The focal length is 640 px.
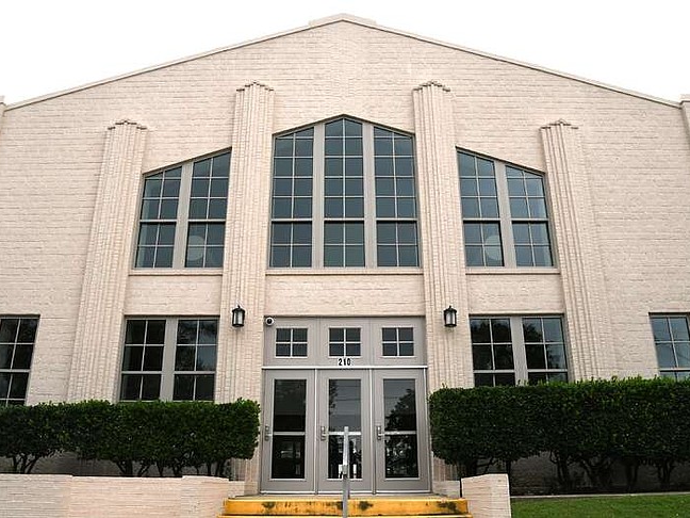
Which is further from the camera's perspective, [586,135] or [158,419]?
[586,135]

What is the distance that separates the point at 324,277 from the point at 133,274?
4373 mm

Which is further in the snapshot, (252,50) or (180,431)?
(252,50)

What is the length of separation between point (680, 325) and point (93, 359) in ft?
42.7

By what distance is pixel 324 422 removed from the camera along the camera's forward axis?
13.6 metres

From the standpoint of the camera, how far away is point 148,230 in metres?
15.4

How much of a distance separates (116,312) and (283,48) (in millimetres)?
7908

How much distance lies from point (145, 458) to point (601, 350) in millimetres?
9650

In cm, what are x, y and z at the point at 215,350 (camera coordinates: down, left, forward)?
(201, 285, 1421)

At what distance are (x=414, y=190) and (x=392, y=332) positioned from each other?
357 cm

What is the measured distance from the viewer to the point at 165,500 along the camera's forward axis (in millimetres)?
10639

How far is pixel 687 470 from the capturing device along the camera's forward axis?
1332 centimetres

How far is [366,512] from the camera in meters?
10.7

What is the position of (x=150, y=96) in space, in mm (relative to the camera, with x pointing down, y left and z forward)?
(-4143, 4955, 16467)

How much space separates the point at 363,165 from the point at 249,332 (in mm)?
4990

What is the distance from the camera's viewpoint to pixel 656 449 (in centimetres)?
1188

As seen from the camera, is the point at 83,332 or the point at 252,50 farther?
the point at 252,50

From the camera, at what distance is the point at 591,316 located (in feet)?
46.0

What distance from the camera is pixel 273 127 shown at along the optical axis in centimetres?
1604

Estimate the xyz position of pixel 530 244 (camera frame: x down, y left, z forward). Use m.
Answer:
(-0.34, -4.40, 15.15)

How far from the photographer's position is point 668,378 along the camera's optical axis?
1234 cm
